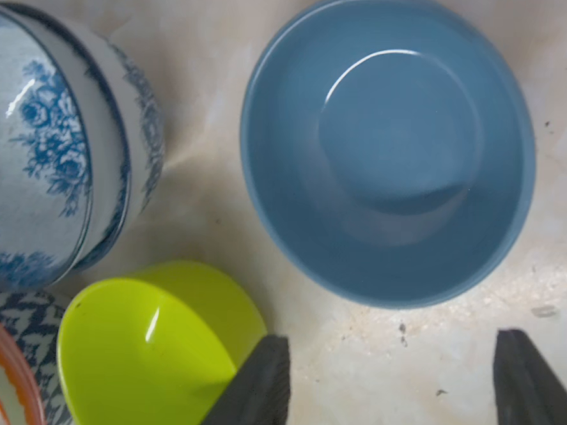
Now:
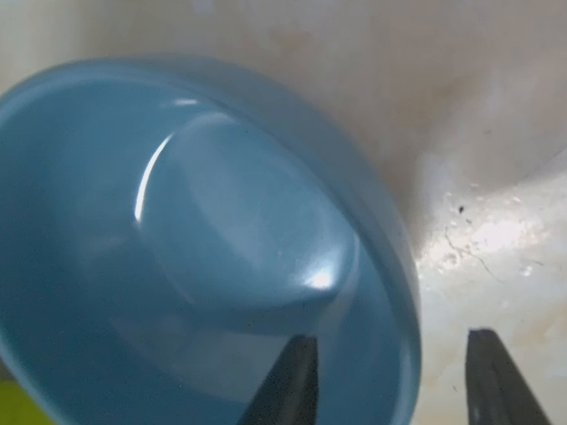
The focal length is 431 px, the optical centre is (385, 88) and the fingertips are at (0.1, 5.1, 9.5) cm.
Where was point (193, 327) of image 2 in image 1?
[352, 206]
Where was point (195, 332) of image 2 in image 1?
[354, 209]
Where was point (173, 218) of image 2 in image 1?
[344, 129]
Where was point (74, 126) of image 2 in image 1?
[324, 41]
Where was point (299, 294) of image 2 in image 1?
[428, 188]
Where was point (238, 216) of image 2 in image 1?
[391, 127]
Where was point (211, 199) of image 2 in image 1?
[376, 112]
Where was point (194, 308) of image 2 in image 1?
[350, 196]
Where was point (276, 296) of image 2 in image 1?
[411, 189]
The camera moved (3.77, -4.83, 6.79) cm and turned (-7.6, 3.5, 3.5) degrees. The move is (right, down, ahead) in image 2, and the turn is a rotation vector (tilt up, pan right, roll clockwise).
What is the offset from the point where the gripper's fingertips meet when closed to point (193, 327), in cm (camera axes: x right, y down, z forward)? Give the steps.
Match in image 1: (352, 206)
Lens distortion: small
Without the rotation = (352, 206) rotated by (7.6, -3.5, -3.5) degrees = (332, 149)
Shift in y = 149 - 327 = -178 px
Pixels from centre = 149 - 88 = 61 px
Depth = (focal length × move down - pixels from centre × move ahead) / shift = (431 × (-4.83) - 61 × 6.79) / (-178) = (-2081.73 - 414.19) / (-178) = -2495.92 / (-178) = 14.0 cm
Right of the camera ≈ -6.3 cm
Down from the camera ≈ 7.2 cm
From the fingertips = (right, down, depth) - fingertips = (-6.3, 7.2, 14.0) - (0.1, 5.1, 9.5) = (-6.4, 2.1, 4.5) cm
Between the fingers? no
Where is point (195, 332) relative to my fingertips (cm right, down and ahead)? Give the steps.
Match in image 1: (354, 209)
Lens distortion: small
Without the rotation = (354, 209) rotated by (7.6, -3.5, -3.5) degrees = (334, 152)
Shift in y = 152 - 332 = -180 px
Pixels from centre = 152 - 88 = 64 px
Depth = (focal length × move down - pixels from centre × move ahead) / shift = (431 × (-4.83) - 64 × 6.79) / (-180) = (-2081.73 - 434.56) / (-180) = -2516.29 / (-180) = 14.0 cm
Right of the camera ≈ -6.2 cm
Down from the camera ≈ 7.4 cm
From the fingertips = (right, down, depth) - fingertips = (-6.2, 7.4, 14.0) - (0.1, 5.1, 9.5) = (-6.3, 2.3, 4.5) cm
Between the fingers? no
